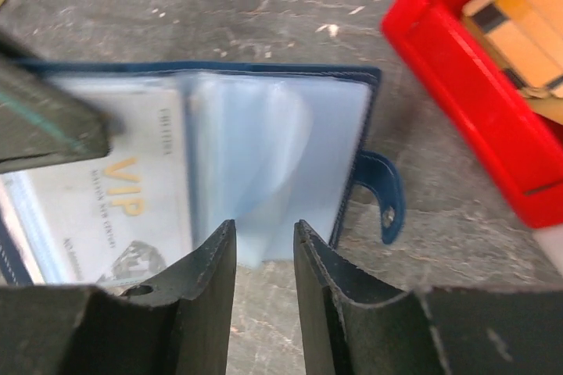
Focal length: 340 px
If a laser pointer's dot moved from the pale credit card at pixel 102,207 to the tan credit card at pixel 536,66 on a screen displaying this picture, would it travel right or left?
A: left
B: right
B
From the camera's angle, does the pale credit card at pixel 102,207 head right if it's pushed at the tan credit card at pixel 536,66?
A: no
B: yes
B
